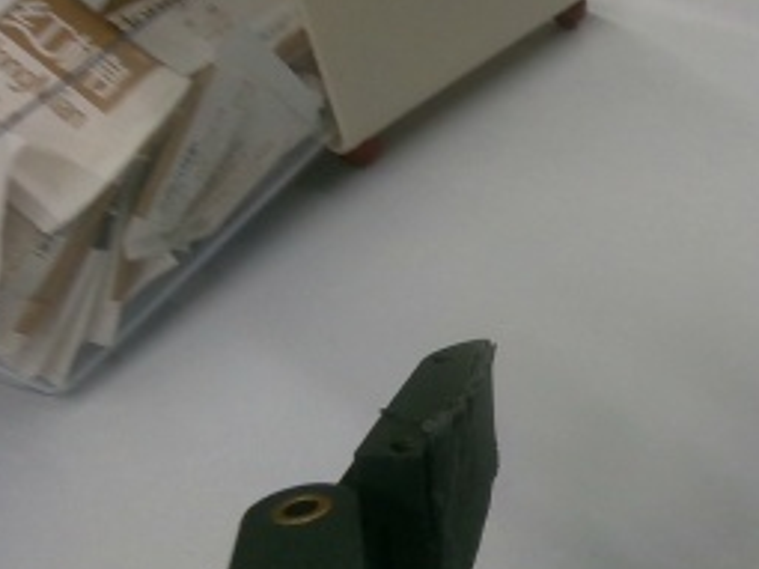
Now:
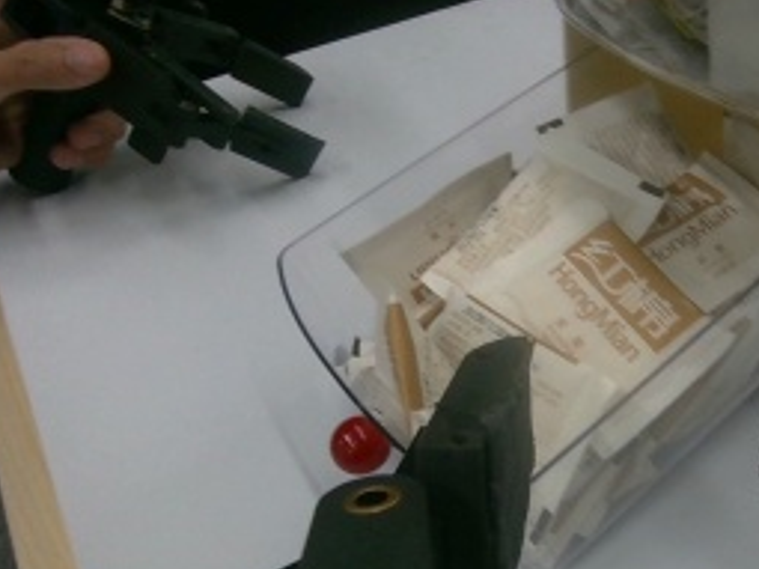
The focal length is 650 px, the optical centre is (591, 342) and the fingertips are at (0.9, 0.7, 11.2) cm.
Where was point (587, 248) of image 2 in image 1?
[19, 12]
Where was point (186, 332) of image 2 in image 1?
out of view
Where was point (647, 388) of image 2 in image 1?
[100, 153]
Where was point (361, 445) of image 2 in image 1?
out of view
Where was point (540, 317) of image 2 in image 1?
out of view
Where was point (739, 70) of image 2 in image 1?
out of view
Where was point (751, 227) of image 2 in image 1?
out of view
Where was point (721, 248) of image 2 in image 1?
[215, 10]
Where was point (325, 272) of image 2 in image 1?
out of view
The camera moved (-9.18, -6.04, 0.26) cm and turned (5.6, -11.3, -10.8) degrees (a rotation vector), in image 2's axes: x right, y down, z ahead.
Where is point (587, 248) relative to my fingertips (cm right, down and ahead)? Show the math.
In image 1: (19, 12)
Lens distortion: small
Without the rotation = (19, 12) rotated by (-5.6, 11.3, 10.8) degrees = (285, 50)
Parallax in x = 285 - 587 = -302 px
Pixels from centre = 285 - 591 = -306 px
Depth = (focal length * move right - pixels from centre * move ahead) / parallax = (650 * (-9.18) - (-306) * 0.26) / (-302) = (-5967 - (-79.56)) / (-302) = -5887.44 / (-302) = 19.5 cm
Right of the camera = (x - centre x) * depth / focal length = (587 - 591) * 19.5 / 650 = -0.1 cm
Down from the camera = (y - centre y) * depth / focal length = (248 - 342) * 19.5 / 650 = -2.8 cm
Offset = (right, down, depth) - fingertips = (-0.1, -2.8, 19.5) - (0.9, 0.7, 11.2) = (-1.0, -3.5, 8.3) cm
If I closed now, would that point be between the fingertips? no
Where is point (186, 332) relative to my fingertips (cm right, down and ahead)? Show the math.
In image 1: out of view, so can't triangulate
Depth by eye ~ 26.2 cm
Right of the camera ~ -16.5 cm
Down from the camera ~ -0.4 cm
Offset = (right, down, depth) - fingertips = (-16.5, -0.4, 26.2) - (0.9, 0.7, 11.2) = (-17.4, -1.1, 15.0) cm
If I closed now, would that point be between the fingertips? no
